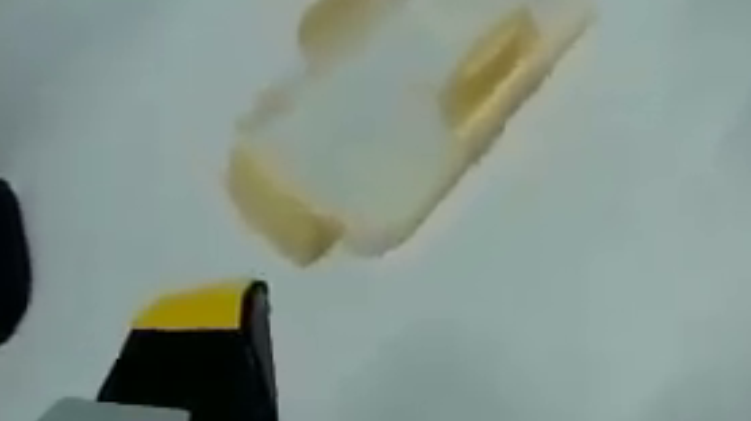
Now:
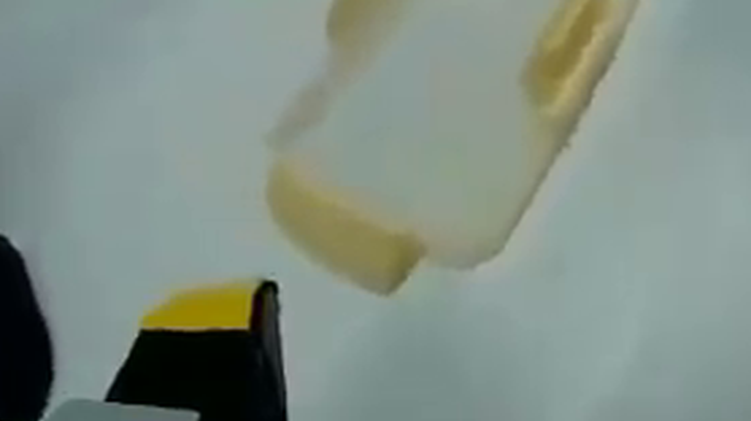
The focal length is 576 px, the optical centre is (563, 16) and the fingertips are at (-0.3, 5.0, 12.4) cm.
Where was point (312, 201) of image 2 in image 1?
[262, 180]
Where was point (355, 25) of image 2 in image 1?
[325, 36]
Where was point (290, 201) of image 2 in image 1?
[244, 178]
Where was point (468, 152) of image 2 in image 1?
[394, 157]
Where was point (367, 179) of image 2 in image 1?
[310, 169]
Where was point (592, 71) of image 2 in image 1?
[510, 100]
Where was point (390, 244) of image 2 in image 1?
[312, 222]
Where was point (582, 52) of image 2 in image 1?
[501, 81]
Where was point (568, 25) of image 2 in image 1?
[491, 55]
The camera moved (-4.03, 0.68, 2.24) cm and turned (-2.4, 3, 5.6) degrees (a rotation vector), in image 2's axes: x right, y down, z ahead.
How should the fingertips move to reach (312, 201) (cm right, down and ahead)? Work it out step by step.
Same point in image 1: (262, 180)
Lens distortion: too large to triangulate
Estimated depth ≈ 17.8 cm
Right of the camera ≈ -8.7 cm
Down from the camera ≈ 6.4 cm
From the fingertips = (right, down, depth) − fingertips = (-8.7, 6.4, 17.8) − (-0.3, 5.0, 12.4) = (-8.4, 1.4, 5.4) cm
Would the fingertips close on that exact spot? no
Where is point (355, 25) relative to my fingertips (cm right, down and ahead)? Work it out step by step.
Same point in image 1: (325, 36)
Lens distortion: too large to triangulate
Estimated depth ≈ 22.8 cm
Right of the camera ≈ -8.6 cm
Down from the camera ≈ 0.4 cm
From the fingertips = (right, down, depth) − fingertips = (-8.6, 0.4, 22.8) − (-0.3, 5.0, 12.4) = (-8.3, -4.6, 10.4) cm
Would the fingertips close on that exact spot? no
